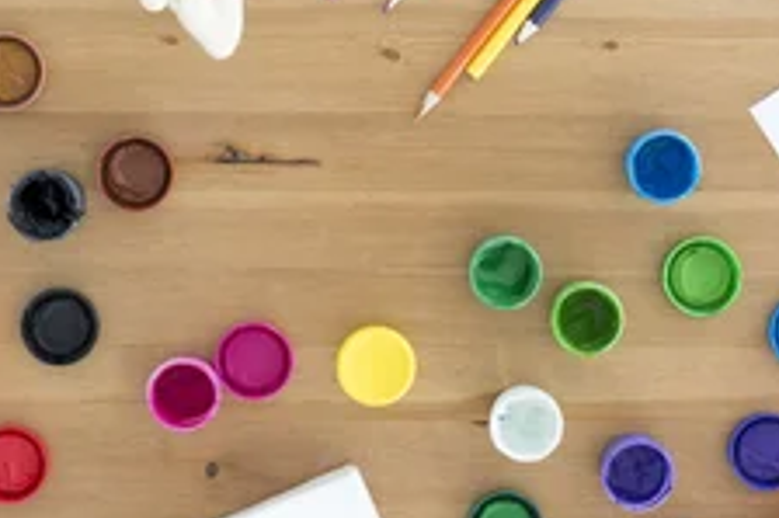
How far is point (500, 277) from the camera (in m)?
1.00
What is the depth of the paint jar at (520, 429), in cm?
101.1
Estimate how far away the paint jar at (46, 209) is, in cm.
99.2
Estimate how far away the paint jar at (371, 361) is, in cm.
100.7
